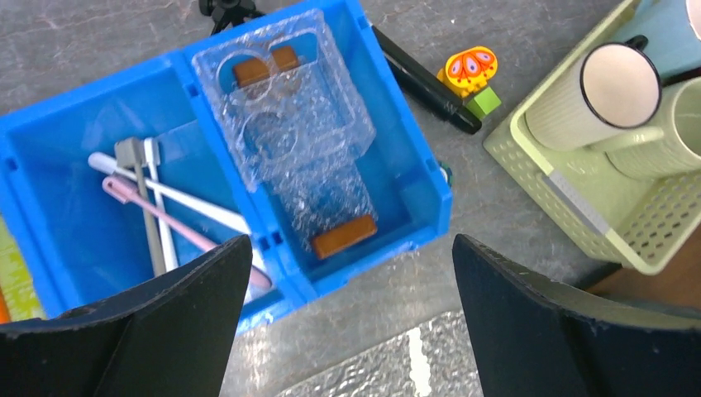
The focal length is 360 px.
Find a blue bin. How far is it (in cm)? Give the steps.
Position in the image: (78, 231)
Endpoints: (26, 261), (410, 114)
Apparent span = sqrt((410 - 26)^2 + (261 - 114)^2) = 411 px
Physical span: about 31.1 cm
Distance from the camera = focal length * physical span / apparent span = 360 * 31.1 / 411 = 27.2 cm
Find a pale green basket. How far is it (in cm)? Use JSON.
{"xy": [629, 219], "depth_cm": 42.4}
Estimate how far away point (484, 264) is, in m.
0.113
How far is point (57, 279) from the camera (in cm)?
26.0
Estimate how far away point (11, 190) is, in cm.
26.0
